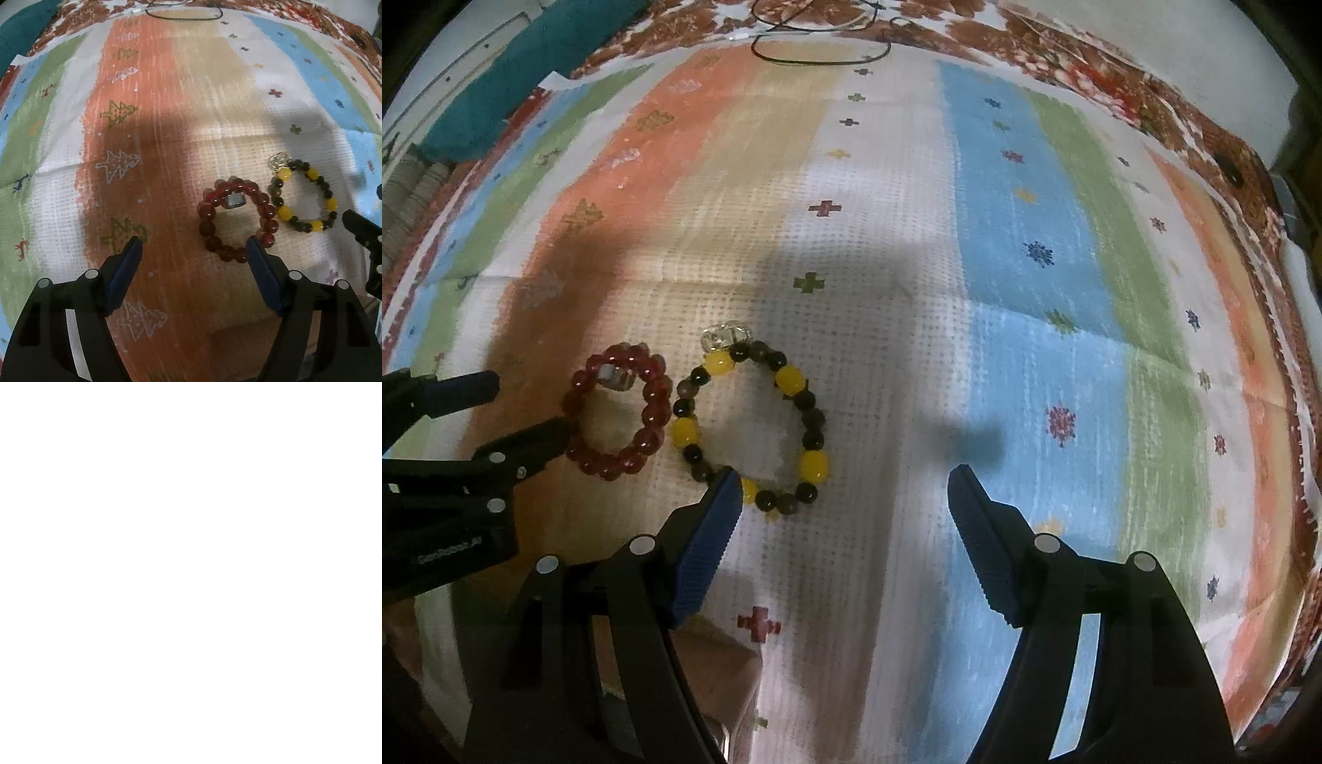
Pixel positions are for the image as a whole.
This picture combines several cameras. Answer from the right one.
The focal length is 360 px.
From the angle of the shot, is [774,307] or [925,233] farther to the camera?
[925,233]

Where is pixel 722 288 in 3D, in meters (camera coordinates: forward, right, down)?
(0.181, -0.069, -0.052)

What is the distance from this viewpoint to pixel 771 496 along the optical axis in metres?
0.149

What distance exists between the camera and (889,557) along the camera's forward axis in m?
0.144

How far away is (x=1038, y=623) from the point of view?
0.052 m

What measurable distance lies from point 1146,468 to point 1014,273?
0.485 feet

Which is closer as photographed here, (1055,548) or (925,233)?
(1055,548)

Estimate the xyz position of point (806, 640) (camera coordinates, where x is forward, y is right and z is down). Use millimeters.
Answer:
(129, -20, 113)

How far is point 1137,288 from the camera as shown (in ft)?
0.680

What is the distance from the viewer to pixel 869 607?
0.444 ft

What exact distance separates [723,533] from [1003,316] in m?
0.169

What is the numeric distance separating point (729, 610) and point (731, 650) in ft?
0.070

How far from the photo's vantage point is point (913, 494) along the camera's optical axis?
0.502ft

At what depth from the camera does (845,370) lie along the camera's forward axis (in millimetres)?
170

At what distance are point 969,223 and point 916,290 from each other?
71 mm

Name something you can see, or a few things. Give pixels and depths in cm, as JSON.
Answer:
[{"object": "striped cloth", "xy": [1029, 235], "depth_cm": 20.9}]

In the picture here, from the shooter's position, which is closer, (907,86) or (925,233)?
(925,233)

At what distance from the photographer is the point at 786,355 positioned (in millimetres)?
168
